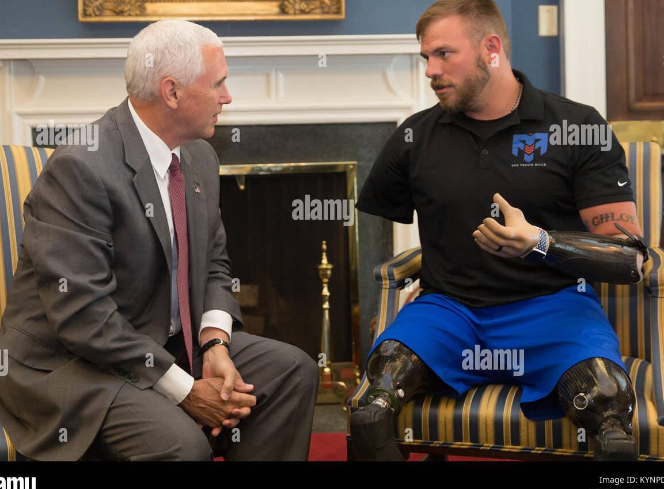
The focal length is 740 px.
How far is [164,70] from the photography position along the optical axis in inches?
60.7

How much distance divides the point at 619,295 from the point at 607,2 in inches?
76.9

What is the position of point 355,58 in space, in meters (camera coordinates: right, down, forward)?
(0.09, -0.74, 2.94)

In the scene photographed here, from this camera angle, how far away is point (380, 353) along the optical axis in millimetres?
1611

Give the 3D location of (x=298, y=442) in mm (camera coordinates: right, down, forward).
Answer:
(-72, 417, 1559)

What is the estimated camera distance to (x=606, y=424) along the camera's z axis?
138 centimetres

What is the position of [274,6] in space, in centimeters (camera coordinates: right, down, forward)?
(-23, -95, 292)

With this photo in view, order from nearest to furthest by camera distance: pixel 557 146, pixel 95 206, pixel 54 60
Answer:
pixel 95 206, pixel 557 146, pixel 54 60

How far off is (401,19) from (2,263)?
1.87 meters

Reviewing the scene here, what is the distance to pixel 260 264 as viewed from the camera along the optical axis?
3074mm

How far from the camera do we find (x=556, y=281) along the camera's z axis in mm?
1752

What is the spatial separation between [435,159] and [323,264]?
121 centimetres

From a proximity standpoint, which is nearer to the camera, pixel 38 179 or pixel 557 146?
pixel 38 179

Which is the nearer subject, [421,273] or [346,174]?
[421,273]

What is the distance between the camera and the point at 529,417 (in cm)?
149

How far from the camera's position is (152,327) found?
1.54 meters

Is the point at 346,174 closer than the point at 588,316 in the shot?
No

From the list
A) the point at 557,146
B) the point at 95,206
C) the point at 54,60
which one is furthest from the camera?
the point at 54,60

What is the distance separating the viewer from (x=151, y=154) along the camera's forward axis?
5.16 feet

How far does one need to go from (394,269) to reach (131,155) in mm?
739

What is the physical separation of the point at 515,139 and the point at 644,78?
198 cm

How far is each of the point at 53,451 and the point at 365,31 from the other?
2133 millimetres

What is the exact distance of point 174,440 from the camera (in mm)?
1344
